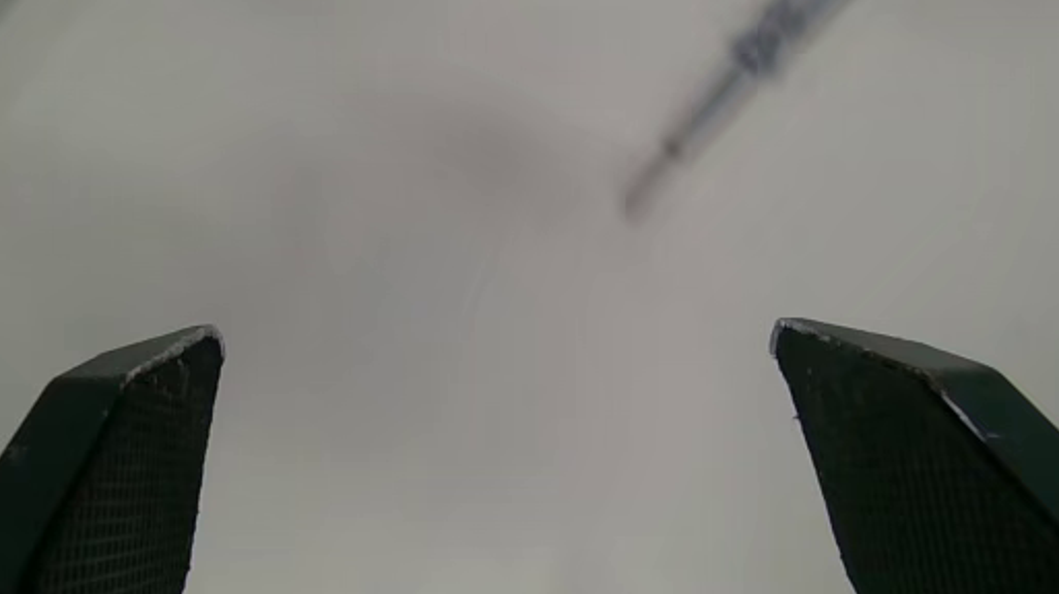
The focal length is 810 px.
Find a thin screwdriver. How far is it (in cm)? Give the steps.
Pixel: (758, 48)
Edges: (736, 38), (774, 74)
Span in pixels = sqrt((774 - 736)^2 + (74 - 38)^2) = 52 px
Real span ≈ 1.6 cm
Depth = focal length * real span / span in pixels = 810 * 1.6 / 52 = 24.9 cm
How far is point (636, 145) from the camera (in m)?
0.231
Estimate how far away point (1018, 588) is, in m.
0.061
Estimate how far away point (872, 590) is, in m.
0.082
